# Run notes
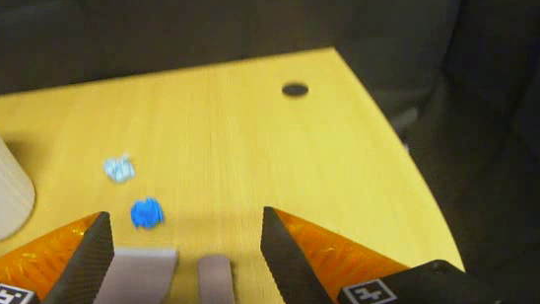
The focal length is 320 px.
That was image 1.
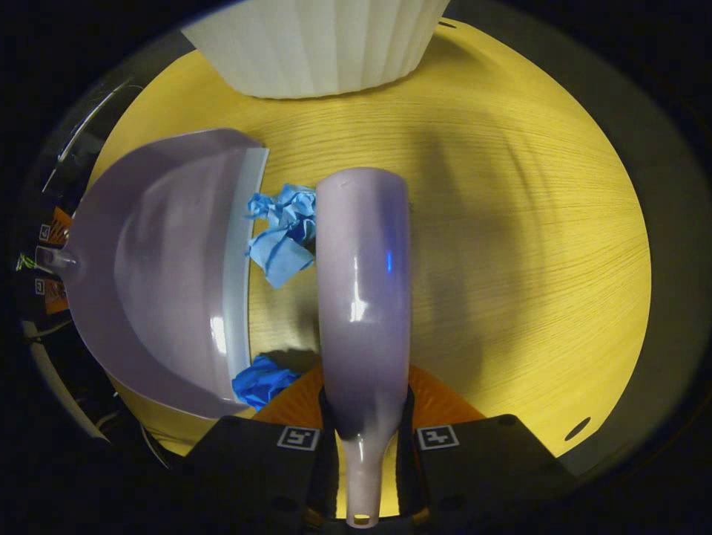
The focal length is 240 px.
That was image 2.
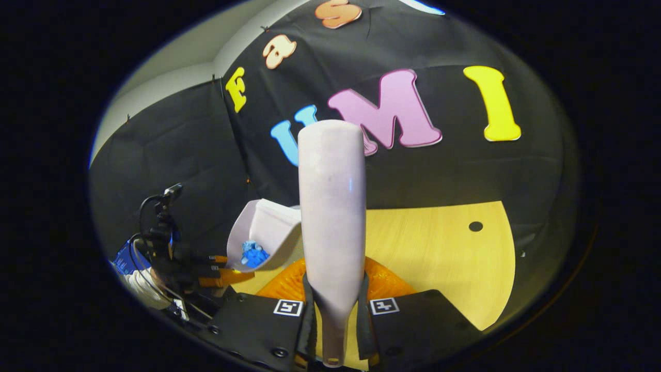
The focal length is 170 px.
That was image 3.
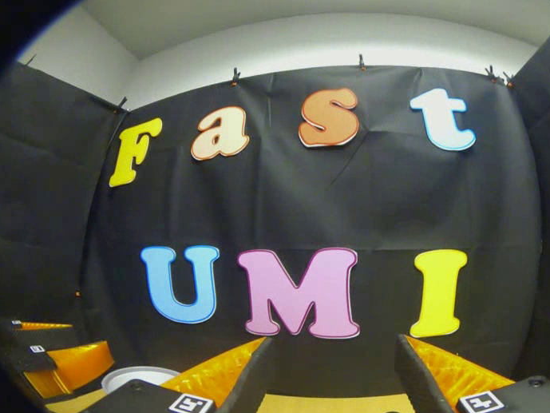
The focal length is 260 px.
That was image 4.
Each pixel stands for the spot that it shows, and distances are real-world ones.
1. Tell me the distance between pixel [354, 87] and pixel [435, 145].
~291 mm.
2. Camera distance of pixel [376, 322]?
~554 mm.
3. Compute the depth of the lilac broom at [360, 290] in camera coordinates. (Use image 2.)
~88 mm.
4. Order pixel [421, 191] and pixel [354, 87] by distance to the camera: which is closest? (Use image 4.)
Pixel [421, 191].
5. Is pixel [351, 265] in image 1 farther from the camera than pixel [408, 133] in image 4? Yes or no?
No.
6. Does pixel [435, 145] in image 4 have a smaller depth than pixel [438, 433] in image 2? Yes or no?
No.
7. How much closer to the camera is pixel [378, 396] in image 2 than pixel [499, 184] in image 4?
392 mm.
